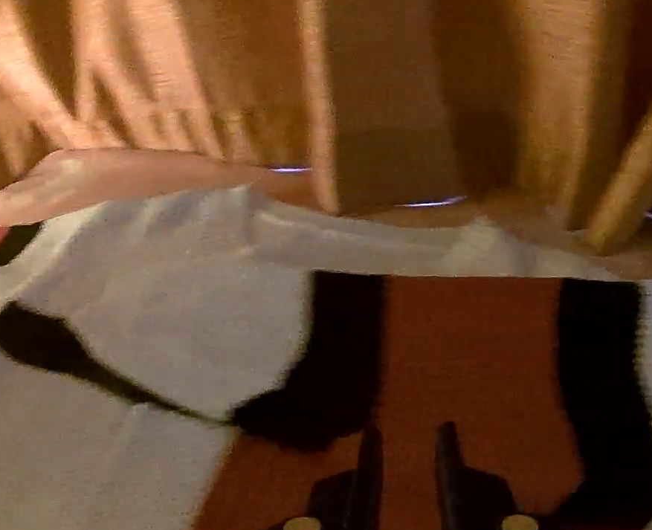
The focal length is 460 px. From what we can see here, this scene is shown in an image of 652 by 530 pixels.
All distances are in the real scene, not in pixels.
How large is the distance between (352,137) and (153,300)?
0.188 metres

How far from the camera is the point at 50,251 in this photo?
0.370m

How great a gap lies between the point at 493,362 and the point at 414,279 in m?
0.076

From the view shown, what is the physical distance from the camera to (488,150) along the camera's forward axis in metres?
0.368

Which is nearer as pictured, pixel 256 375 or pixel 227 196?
pixel 256 375

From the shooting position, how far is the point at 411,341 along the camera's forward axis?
244 mm

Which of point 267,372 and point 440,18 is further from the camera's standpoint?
point 440,18

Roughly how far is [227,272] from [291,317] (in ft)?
0.227

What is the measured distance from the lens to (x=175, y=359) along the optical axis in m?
0.256

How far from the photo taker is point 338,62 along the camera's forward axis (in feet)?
1.013

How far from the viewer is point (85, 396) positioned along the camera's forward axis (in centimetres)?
24.0

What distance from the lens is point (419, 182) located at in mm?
376

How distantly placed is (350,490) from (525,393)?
15.2 centimetres

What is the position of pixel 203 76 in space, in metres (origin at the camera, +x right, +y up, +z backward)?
(-0.120, 0.178, -0.401)

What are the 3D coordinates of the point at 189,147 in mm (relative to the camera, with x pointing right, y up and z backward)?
(-154, 132, -488)

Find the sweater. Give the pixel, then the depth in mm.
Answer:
(108, 496), 189 mm

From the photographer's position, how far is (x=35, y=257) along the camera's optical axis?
1.221ft

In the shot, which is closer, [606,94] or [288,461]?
[288,461]
